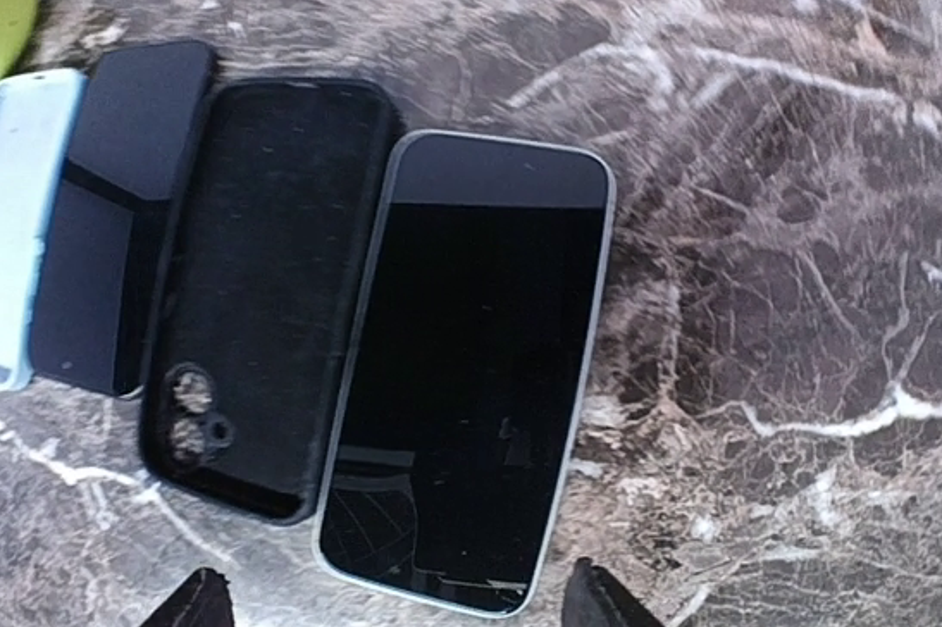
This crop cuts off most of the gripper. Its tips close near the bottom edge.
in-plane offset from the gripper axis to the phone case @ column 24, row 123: 0.19 meters to the left; 0.06 meters up
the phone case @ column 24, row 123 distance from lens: 0.24 meters
